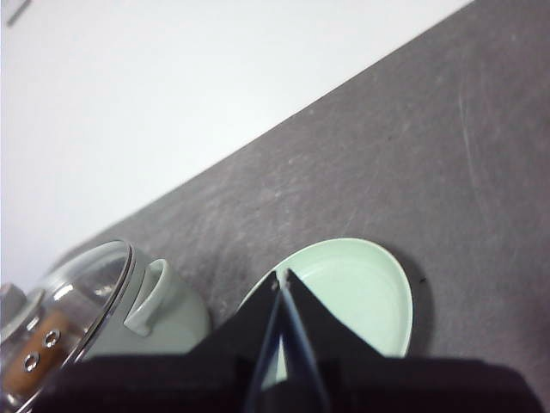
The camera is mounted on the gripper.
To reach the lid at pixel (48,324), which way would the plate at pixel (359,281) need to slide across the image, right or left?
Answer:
left
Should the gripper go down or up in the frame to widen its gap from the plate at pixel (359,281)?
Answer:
up
